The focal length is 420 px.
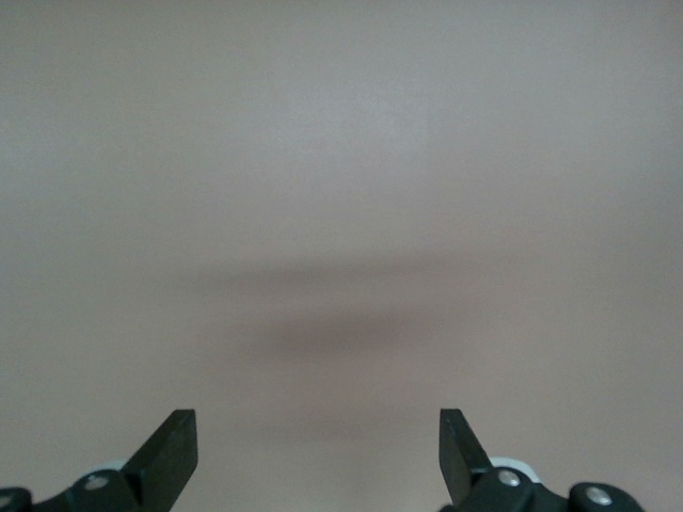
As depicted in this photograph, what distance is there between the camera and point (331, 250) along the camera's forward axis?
0.550 meters

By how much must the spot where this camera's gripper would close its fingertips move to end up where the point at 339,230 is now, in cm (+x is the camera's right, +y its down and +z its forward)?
(0.4, -10.1, 38.2)

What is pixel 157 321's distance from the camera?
56.5cm

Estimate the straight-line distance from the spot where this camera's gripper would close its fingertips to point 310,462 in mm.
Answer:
500

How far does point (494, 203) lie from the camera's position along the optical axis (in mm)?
542

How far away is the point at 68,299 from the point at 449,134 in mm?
553

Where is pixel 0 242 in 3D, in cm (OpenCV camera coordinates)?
(-45.6, -2.4, 54.3)

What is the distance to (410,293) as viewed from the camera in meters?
0.562

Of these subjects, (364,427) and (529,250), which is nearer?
(529,250)

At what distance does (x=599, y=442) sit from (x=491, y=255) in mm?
331

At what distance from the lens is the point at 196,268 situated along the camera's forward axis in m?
0.553

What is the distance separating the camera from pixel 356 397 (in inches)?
23.12

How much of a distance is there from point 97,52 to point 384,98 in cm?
35.8

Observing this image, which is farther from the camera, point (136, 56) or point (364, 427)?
point (364, 427)

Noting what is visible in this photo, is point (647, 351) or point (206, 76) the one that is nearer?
point (206, 76)

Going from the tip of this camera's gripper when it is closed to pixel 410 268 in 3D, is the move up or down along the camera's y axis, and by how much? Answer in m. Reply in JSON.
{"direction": "up", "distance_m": 0.052}

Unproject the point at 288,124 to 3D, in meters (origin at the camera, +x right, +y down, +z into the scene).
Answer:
(-0.071, -0.172, 0.522)

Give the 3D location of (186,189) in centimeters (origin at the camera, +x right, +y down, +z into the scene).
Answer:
(-20.6, -9.3, 53.5)

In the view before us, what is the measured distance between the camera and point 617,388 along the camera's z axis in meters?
0.590

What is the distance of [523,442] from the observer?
603 mm

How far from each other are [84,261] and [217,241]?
0.594ft

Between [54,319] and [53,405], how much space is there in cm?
12.9

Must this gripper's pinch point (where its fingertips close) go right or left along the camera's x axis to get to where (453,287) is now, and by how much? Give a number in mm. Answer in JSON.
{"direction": "right", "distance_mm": 157}

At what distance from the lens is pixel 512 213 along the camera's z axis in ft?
1.788

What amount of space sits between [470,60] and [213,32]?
12.50 inches
